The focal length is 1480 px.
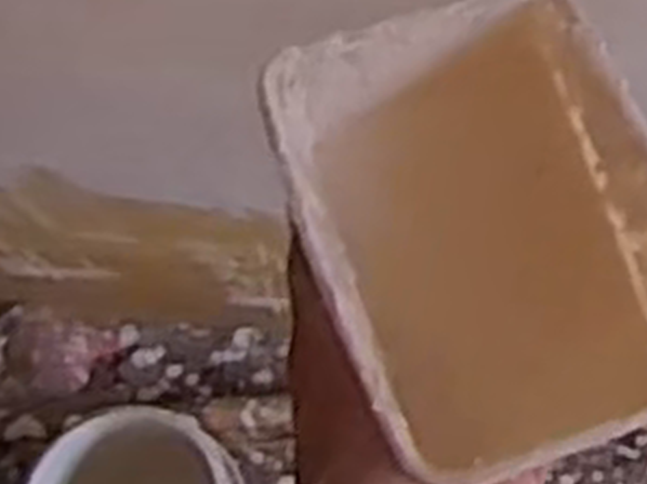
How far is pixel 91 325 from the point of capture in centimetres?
154.8

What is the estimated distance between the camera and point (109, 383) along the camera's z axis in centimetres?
155.7

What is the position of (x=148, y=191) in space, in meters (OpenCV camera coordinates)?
(-0.129, -0.040, 1.161)

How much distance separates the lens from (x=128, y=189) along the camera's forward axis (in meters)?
1.16

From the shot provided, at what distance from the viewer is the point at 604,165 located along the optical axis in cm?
52.7

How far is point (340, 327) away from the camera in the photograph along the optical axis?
0.48 metres

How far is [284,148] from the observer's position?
50.8 centimetres

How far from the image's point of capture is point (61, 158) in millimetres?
1146

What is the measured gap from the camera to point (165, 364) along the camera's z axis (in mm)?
1578

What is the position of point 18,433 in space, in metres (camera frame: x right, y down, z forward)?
(-0.283, 0.179, 1.499)

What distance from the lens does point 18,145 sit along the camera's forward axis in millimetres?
1147

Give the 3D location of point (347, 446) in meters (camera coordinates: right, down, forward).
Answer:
(0.009, 0.067, 0.498)
